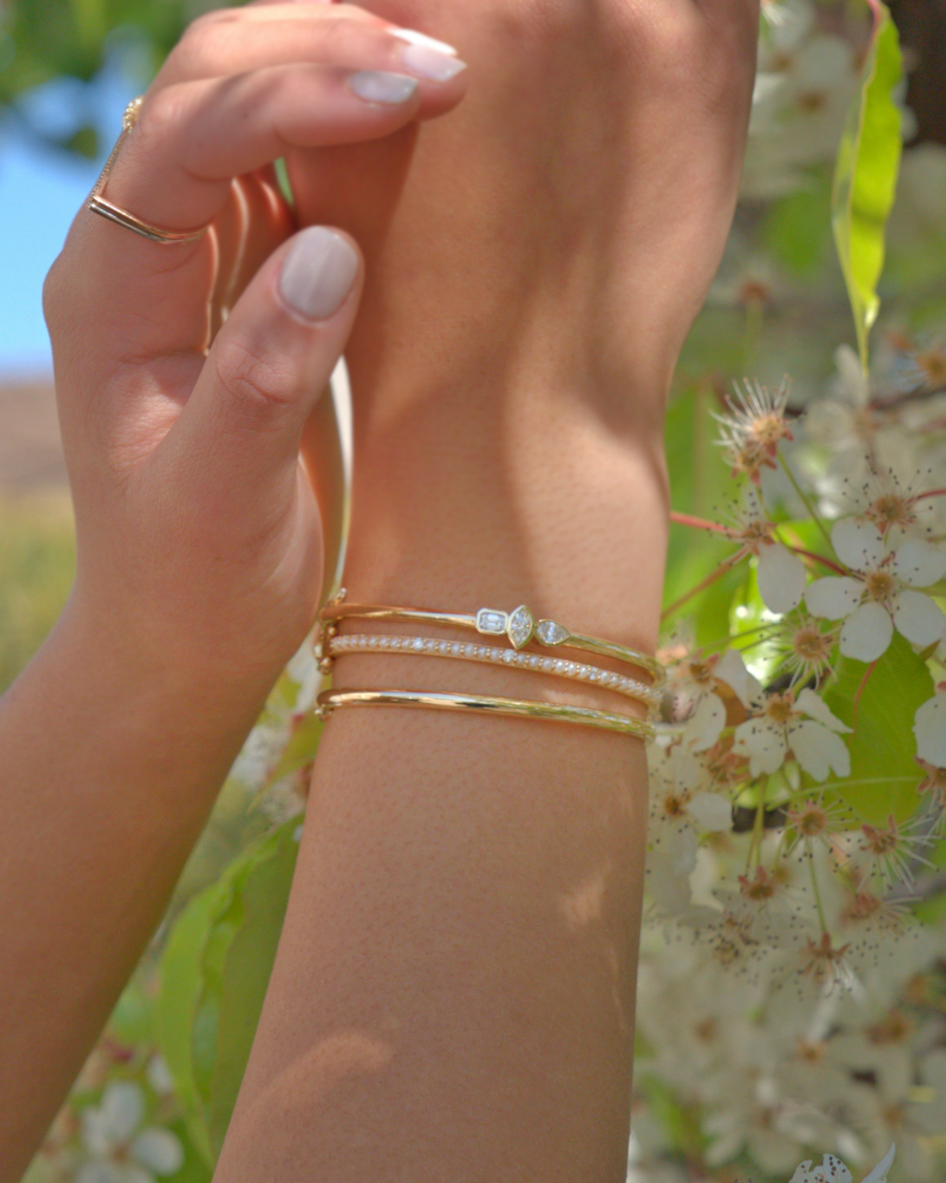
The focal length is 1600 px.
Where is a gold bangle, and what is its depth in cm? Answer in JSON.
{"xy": [499, 627], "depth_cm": 27.0}
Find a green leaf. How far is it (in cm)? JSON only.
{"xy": [223, 982], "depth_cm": 30.5}
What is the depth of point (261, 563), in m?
0.28
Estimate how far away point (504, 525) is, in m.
0.28
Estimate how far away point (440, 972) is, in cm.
24.9
